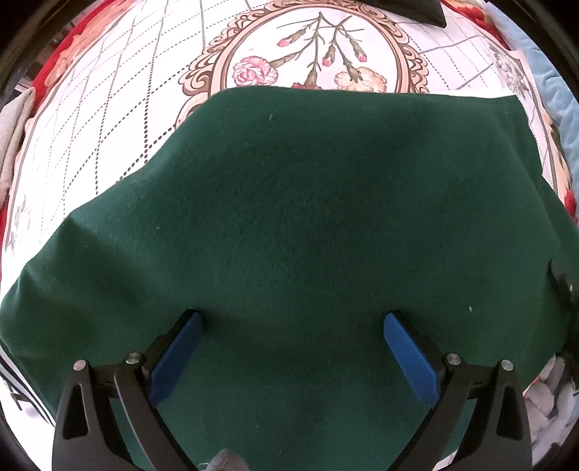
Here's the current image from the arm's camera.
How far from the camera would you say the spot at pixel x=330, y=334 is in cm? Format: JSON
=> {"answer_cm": 11.2}
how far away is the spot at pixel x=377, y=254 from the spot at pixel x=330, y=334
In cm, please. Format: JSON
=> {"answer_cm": 4.9}
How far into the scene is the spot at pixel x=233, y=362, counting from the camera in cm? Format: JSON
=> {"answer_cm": 11.3}
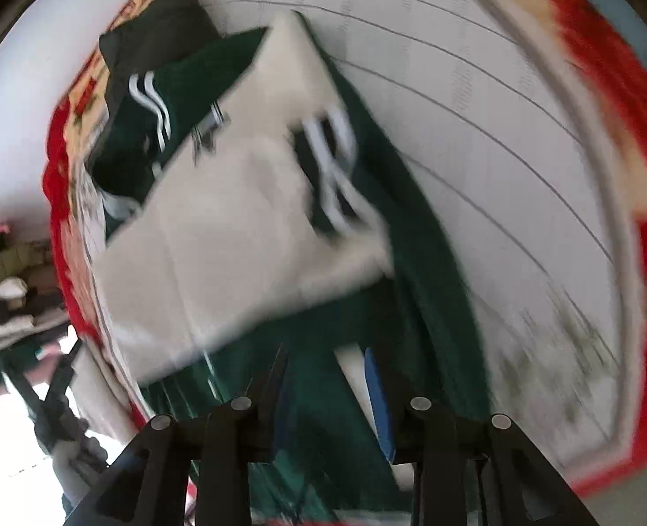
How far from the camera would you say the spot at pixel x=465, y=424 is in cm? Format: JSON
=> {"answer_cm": 6.4}
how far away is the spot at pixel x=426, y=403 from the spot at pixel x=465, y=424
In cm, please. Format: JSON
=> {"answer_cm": 1.5}
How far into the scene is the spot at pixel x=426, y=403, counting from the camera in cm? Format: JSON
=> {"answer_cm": 7.2}
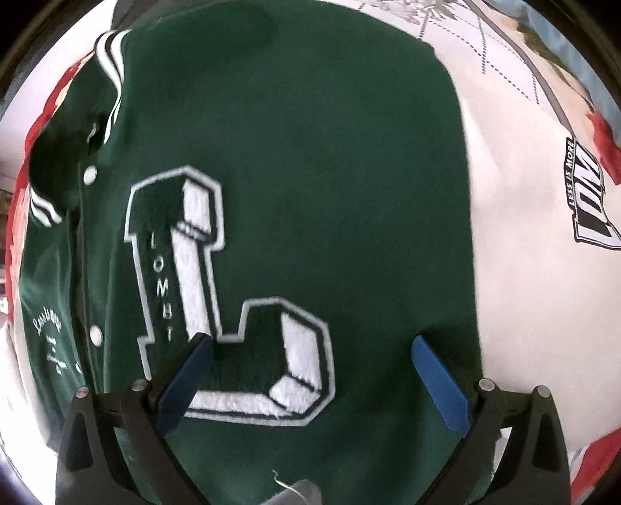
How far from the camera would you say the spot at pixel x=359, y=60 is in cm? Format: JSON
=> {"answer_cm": 11.6}
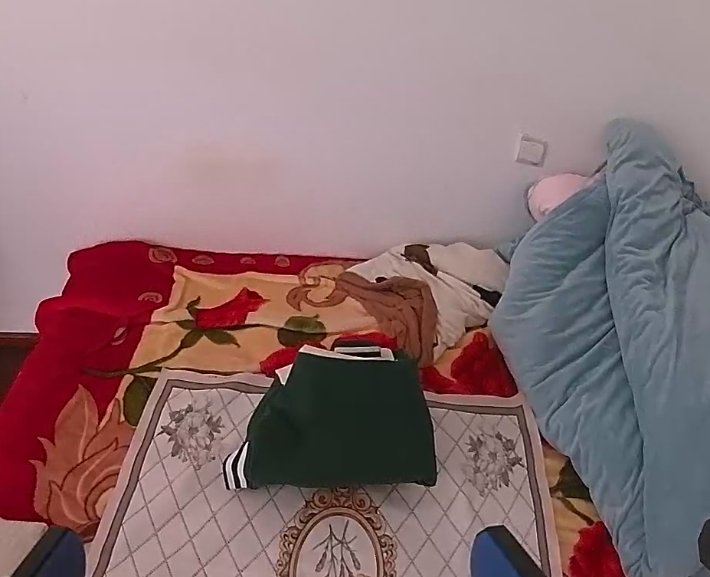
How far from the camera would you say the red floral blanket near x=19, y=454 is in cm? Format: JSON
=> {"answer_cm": 70.7}
